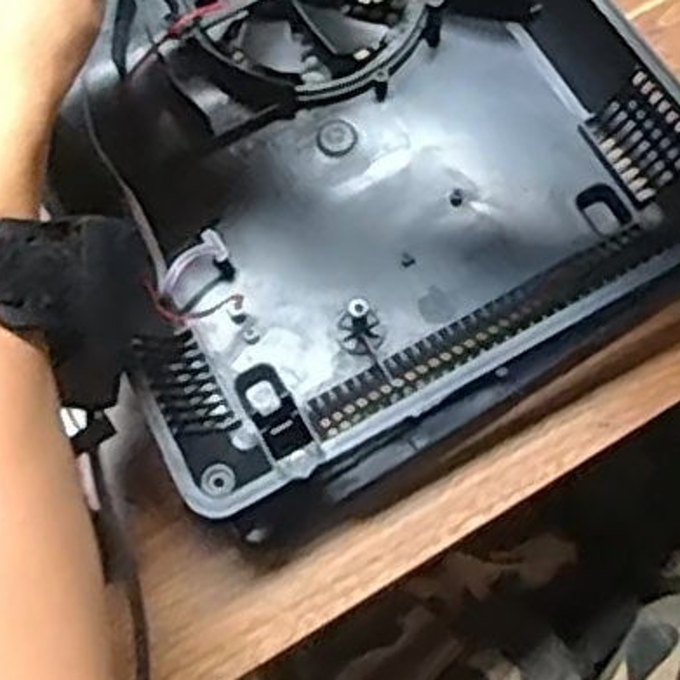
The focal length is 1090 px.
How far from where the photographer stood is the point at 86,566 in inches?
13.26

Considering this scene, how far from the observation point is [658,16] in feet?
1.773

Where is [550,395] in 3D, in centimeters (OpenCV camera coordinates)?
(9.5, 2.4, 49.9)

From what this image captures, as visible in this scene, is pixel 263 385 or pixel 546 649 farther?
pixel 546 649

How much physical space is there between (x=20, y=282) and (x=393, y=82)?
0.259m

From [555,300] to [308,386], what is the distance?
12.0 cm

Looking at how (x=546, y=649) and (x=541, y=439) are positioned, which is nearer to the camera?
(x=541, y=439)

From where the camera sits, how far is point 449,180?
509 millimetres

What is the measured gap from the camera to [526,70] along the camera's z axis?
20.63 inches

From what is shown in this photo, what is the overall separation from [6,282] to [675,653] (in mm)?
434

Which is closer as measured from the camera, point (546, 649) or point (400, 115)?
point (400, 115)

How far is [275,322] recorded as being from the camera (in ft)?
1.617

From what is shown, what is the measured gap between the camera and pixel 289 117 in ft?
1.698

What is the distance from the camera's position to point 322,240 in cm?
50.5

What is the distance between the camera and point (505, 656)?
2.068 feet

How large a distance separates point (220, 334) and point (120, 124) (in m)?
0.111

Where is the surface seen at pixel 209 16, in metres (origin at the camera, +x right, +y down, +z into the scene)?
(-0.063, -0.156, 0.513)

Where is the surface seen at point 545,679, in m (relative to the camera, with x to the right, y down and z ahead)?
(0.113, 0.185, 0.625)

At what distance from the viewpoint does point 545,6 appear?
1.713 feet

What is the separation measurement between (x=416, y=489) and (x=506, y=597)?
0.599 ft

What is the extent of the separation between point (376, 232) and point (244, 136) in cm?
8.0
